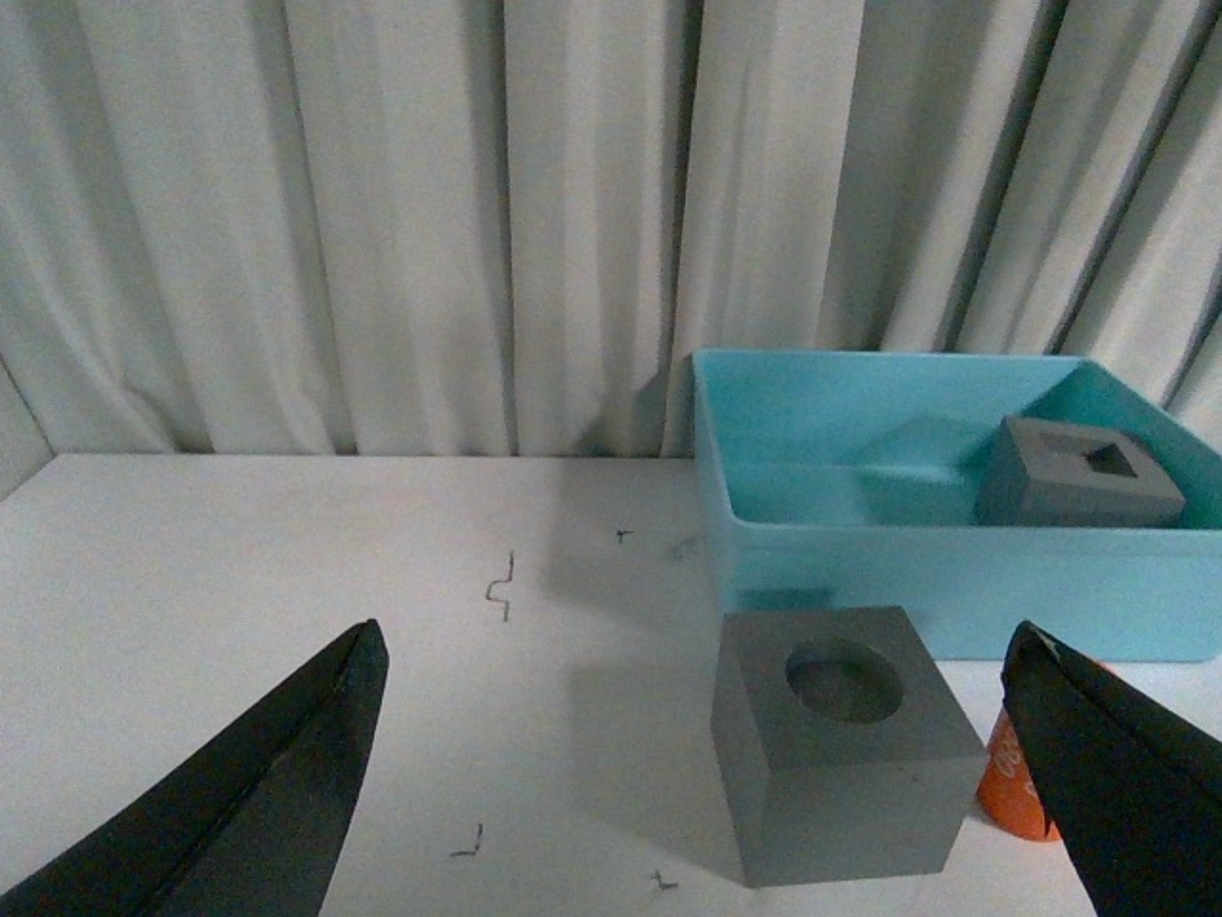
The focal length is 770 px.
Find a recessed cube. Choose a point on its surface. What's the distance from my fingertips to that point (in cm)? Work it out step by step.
Where the fingertips would meet: pixel (677, 630), depth ≈ 10.2 cm
Recessed cube: pixel (841, 767), depth ≈ 28.9 cm
Forward = object depth − fingertip depth = 28.9 − 10.2 = 18.7 cm
Right of the fingertips ≈ 7.9 cm
Down from the fingertips ≈ 9.2 cm
Total distance = √(forward² + right² + down²) = √(18.7² + 7.9² + 9.2²) = 22.3 cm
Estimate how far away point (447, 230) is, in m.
0.54
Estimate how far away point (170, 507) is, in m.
0.58
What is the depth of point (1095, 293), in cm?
57.9
